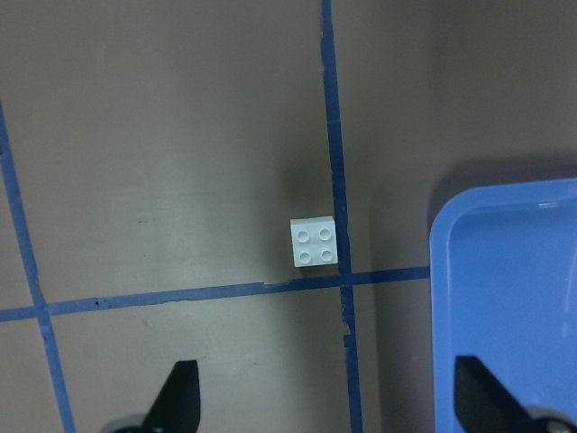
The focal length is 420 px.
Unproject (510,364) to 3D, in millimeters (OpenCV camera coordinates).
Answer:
(179, 119, 340)

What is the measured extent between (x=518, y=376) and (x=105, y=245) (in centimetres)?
34.6

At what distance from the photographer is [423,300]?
0.33 metres

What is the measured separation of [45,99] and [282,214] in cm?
18.9

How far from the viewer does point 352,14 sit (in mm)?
292

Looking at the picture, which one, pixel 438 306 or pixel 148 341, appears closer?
pixel 438 306

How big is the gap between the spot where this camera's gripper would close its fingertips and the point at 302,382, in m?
0.20

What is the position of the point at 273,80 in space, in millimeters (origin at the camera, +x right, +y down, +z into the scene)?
(-12, -98, 299)

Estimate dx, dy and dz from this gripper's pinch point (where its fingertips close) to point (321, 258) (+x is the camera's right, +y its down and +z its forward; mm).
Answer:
(10, -29, 140)

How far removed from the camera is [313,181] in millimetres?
313

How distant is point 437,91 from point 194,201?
195 millimetres

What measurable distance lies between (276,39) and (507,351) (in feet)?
0.99

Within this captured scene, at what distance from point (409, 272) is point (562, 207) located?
0.12m

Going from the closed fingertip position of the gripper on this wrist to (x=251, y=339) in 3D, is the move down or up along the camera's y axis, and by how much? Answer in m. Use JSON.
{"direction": "down", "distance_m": 0.040}

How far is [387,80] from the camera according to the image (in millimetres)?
300

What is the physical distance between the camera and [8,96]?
0.30m

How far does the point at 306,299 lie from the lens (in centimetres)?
33.0

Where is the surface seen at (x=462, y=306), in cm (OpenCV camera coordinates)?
(13.6, 6.9, 33.0)

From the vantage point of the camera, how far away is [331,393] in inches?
13.58

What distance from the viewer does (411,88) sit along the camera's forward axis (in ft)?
0.99

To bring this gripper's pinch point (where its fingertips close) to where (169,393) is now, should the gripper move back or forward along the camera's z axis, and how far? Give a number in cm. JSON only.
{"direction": "back", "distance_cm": 3.8}

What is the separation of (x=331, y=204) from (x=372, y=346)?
121mm

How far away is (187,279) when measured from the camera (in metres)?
0.33

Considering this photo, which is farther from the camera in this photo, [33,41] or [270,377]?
[270,377]
